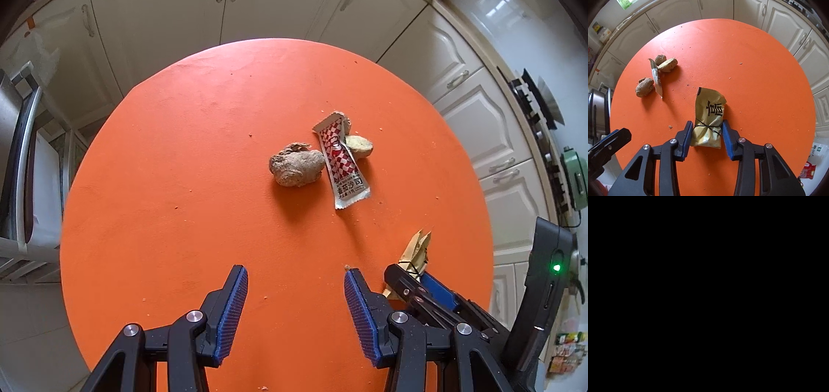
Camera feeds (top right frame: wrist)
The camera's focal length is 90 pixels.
Do you think the tan wrapper seen at x=708, y=119 or the spot at x=632, y=120 is closer to the camera? Answer: The tan wrapper seen at x=708, y=119.
What distance separates the orange bench seen at x=753, y=75 from the tan wrapper seen at x=708, y=119? [millimetres] Answer: 100 mm.
In the actual world, the spot at x=735, y=163 is how far from the spot at x=715, y=38? [millimetres] Answer: 226 mm.
The spot at x=683, y=116 — depth? [millimetres] Answer: 130 mm.
what is distance of the orange bench seen at x=753, y=75 to the camera
[millimetres] Answer: 132 mm.
